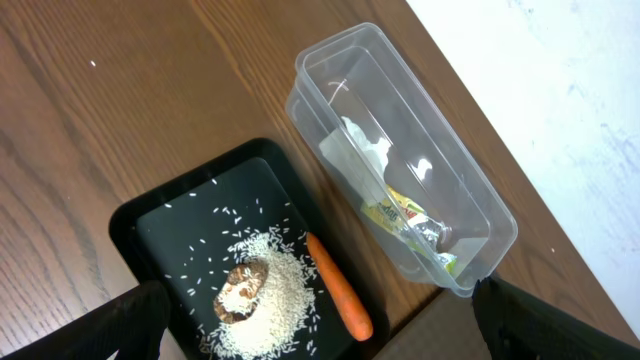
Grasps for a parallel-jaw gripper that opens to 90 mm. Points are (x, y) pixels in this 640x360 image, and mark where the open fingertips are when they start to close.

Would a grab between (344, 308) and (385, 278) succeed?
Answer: No

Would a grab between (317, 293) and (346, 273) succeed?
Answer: Yes

